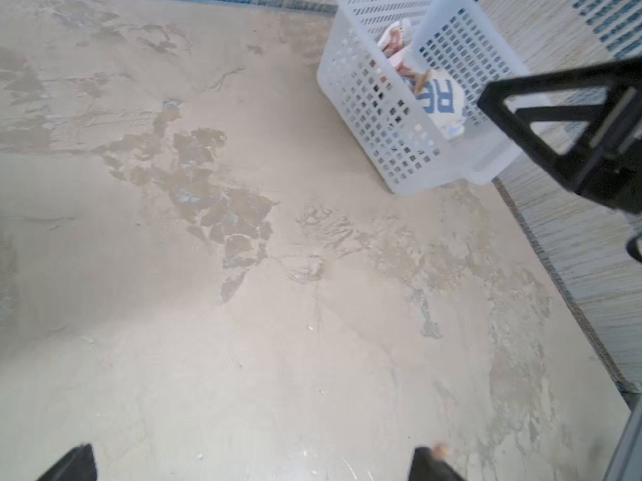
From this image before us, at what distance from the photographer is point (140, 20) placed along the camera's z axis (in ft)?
1.099

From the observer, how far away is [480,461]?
0.383 meters

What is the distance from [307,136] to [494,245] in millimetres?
336

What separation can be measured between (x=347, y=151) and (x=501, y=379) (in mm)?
321

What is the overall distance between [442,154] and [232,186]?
21.4 centimetres

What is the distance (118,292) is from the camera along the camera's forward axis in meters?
0.229

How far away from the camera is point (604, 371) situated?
59.7cm

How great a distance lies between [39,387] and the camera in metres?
0.182

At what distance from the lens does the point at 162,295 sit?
248 mm

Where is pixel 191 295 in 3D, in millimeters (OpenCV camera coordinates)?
(-110, 43, 262)

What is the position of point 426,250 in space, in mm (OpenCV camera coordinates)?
(129, 12, 467)

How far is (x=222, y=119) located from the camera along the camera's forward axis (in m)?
0.350

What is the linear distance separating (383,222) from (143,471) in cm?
34.7

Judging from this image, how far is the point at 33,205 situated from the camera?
21.3 centimetres

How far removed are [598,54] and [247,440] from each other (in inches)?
26.33

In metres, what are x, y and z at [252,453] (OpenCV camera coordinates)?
(-0.054, 0.153, 0.248)

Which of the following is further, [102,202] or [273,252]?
[273,252]

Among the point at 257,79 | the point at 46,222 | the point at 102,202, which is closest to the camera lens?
the point at 46,222

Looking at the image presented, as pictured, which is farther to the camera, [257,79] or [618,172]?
[257,79]

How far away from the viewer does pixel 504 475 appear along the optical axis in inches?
15.59

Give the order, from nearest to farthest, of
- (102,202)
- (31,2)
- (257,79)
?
(102,202) < (31,2) < (257,79)

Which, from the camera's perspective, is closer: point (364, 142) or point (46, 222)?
point (46, 222)

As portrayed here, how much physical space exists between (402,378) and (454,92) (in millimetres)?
348
